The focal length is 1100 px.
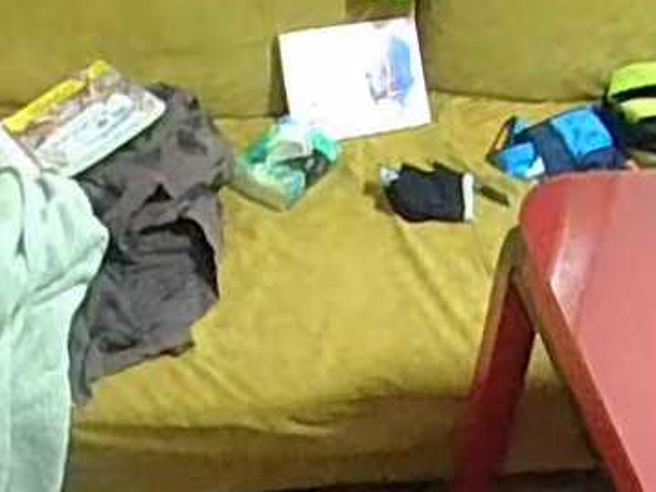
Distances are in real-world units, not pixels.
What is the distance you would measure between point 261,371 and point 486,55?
760 mm

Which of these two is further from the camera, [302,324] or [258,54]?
[258,54]

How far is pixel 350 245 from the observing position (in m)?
1.515

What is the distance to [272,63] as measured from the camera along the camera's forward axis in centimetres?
169.2

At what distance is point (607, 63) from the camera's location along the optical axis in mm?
1740

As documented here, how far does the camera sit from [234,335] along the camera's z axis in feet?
4.556

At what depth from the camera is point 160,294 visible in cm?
140.1

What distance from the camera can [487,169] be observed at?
1.689 m

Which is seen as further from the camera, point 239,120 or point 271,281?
point 239,120

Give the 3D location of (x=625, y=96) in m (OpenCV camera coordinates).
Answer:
(0.466, -0.235, 1.718)

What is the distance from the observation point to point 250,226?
1.536 m

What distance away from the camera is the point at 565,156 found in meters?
1.673

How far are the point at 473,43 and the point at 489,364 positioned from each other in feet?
2.461

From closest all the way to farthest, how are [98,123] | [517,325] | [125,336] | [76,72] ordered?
[517,325]
[125,336]
[98,123]
[76,72]

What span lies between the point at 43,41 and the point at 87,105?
148mm

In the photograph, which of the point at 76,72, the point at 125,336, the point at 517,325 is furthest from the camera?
the point at 76,72

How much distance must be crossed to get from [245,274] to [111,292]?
0.612 ft

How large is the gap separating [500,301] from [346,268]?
336mm

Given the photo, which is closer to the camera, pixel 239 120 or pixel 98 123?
pixel 98 123

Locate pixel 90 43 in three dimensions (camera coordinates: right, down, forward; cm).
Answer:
(-36.0, -30.8, 166.4)

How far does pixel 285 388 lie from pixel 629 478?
0.561 meters

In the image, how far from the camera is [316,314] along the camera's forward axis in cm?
141.8

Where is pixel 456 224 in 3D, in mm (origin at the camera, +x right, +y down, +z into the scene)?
(186, -31, 1587)
